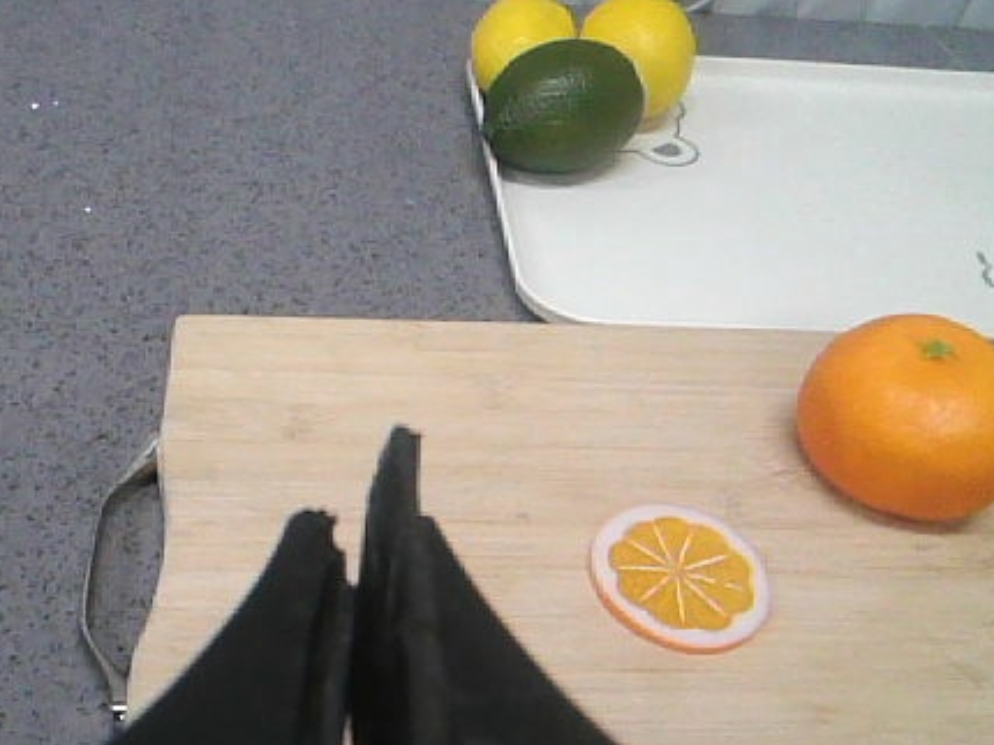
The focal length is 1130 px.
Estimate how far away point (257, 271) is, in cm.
50.3
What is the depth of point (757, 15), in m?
0.791
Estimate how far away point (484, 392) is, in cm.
43.4
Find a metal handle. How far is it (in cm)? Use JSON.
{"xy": [144, 468], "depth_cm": 39.8}
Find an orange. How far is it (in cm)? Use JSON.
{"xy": [914, 406], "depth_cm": 37.9}
